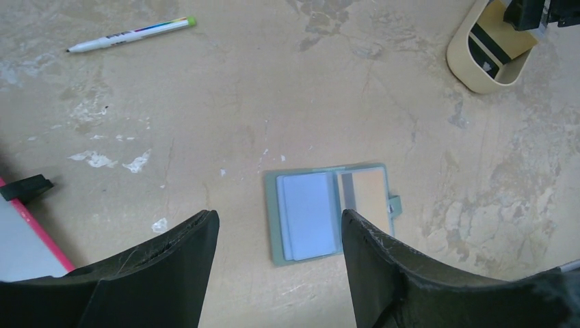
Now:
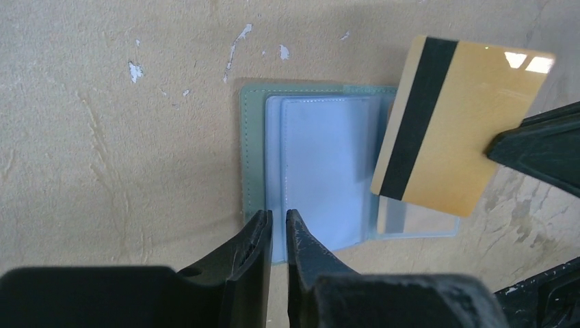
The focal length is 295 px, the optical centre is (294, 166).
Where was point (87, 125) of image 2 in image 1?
[204, 194]
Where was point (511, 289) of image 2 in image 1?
hidden
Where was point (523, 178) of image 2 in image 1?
[444, 214]
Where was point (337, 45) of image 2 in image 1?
[307, 152]
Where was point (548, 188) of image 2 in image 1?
[470, 220]
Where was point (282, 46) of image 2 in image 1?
[281, 155]
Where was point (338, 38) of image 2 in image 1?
[307, 149]
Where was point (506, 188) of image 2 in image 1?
[434, 220]
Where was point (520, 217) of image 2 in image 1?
[454, 241]
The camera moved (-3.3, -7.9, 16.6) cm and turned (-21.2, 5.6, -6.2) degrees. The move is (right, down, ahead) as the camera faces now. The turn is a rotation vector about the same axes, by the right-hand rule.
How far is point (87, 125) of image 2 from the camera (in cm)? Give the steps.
Same point in image 1: (204, 194)
Lens distortion: small
Without the rotation = (204, 194) rotated by (21.2, -5.6, 6.2) degrees = (170, 69)
Disparity in x = 170 - 87 = 83 px
Pixels from centre = 170 - 294 = -124 px
Depth = (focal length * move right - pixels from centre * move ahead) / disparity = (295 * (-3.3) - (-124) * 16.6) / 83 = (-973.5 - (-2058.4)) / 83 = 1084.9 / 83 = 13.1 cm
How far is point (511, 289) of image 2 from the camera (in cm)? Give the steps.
Same point in image 1: hidden, so can't triangulate
Depth: about 29.6 cm
